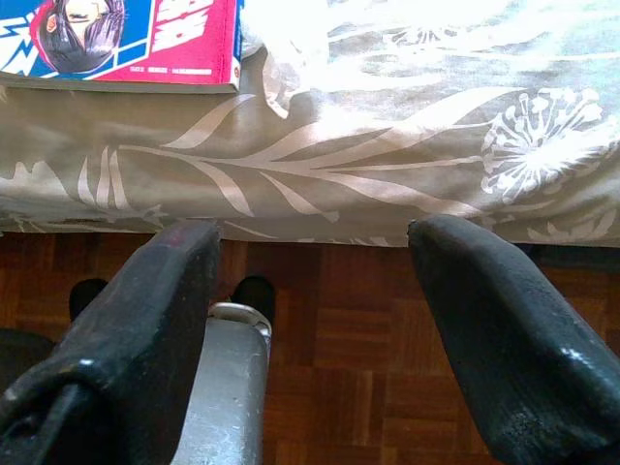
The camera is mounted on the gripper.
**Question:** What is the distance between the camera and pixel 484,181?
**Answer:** 27.6 cm

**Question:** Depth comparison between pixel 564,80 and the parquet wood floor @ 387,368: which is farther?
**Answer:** the parquet wood floor @ 387,368

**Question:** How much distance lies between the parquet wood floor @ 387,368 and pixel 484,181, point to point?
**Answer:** 53.3 cm

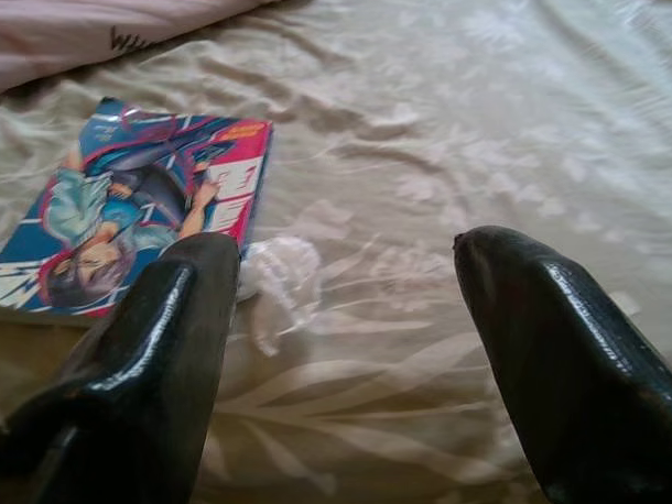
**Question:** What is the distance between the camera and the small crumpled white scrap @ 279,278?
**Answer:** 29.0 cm

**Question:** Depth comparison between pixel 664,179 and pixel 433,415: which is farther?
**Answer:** pixel 664,179

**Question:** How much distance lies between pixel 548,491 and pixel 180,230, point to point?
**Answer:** 29.0 cm

